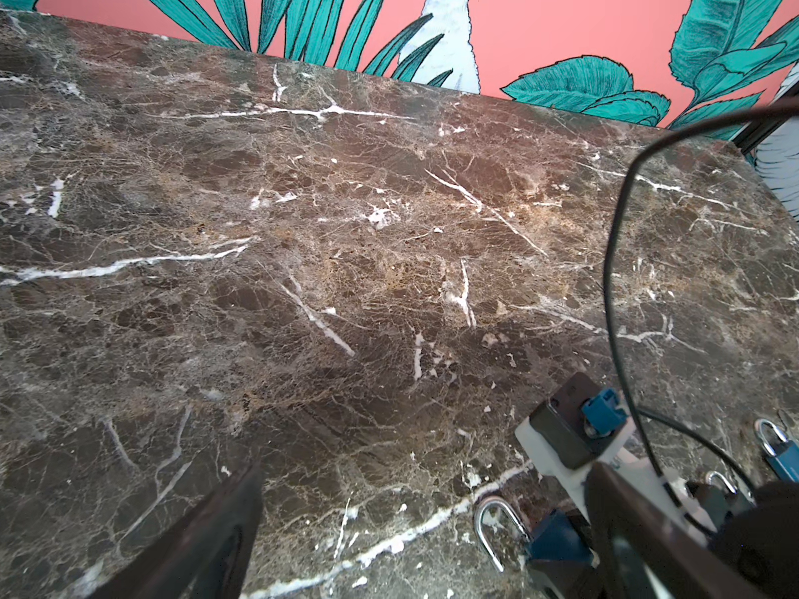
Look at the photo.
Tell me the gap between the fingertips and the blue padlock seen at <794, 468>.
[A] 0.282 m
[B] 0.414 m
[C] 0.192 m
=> B
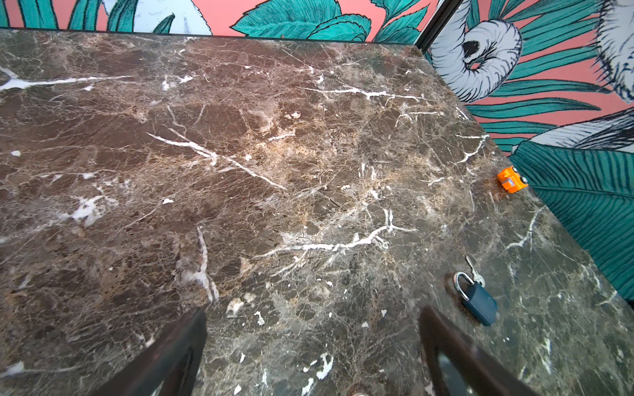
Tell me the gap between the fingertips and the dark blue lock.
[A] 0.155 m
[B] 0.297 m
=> B
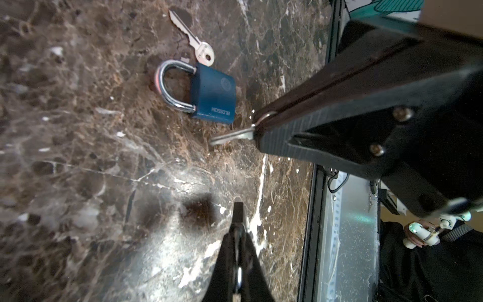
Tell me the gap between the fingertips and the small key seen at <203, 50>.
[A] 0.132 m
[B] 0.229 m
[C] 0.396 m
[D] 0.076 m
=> A
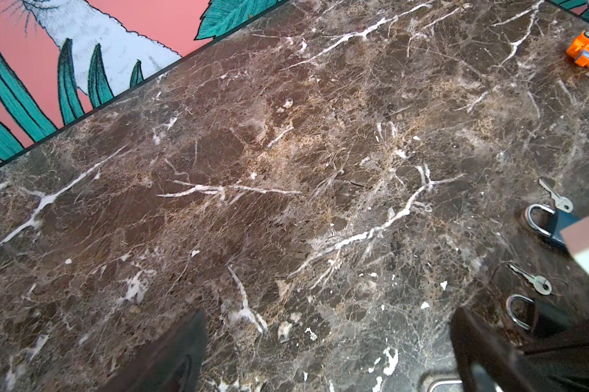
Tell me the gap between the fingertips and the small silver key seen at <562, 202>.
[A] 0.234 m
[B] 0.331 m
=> B
